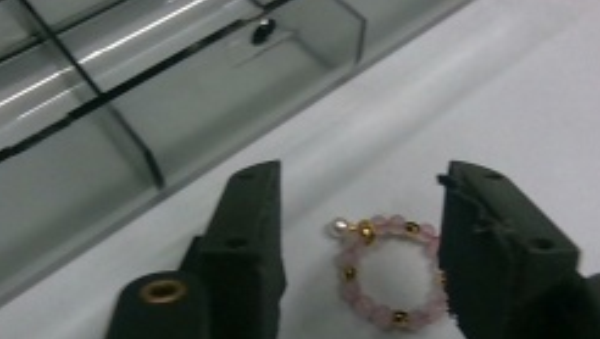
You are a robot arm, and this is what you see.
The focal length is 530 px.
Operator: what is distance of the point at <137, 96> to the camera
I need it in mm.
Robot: The point at <137, 96> sits about 93 millimeters away.
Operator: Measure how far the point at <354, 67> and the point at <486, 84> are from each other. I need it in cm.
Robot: My estimate is 4.0 centimeters.
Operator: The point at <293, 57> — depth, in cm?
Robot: Close to 11.9 centimeters.
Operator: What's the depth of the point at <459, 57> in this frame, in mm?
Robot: The point at <459, 57> sits about 157 millimeters away.
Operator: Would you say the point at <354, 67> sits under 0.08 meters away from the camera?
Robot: No
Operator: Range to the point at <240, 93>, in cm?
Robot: 11.6 centimeters, roughly.
